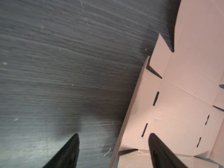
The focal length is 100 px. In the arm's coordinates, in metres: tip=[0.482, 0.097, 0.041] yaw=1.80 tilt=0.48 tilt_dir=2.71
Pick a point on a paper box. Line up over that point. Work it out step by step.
Paper box: pixel (191, 86)
Where the gripper would land: (107, 125)
Error right in the picture ≈ 0.145 m
Error up in the picture ≈ 0.040 m
Picture right, in the arm's axes = (cos(yaw), sin(yaw)) = (cos(1.80), sin(1.80)) = (-0.227, 0.974)
Picture up, in the arm's axes = (-sin(yaw), cos(yaw)) = (-0.974, -0.227)
Move = error right × picture right + error up × picture up = 0.145 × (-0.227, 0.974) + 0.040 × (-0.974, -0.227) = (-0.072, 0.132) m
Target = tip + move = (0.482, 0.097) + (-0.072, 0.132) = (0.410, 0.229) m
Length of the move = √((-0.072)² + 0.132²) = 0.150 m
Lined up already (within 0.02 m)? 0.150 ≥ 0.02, so no
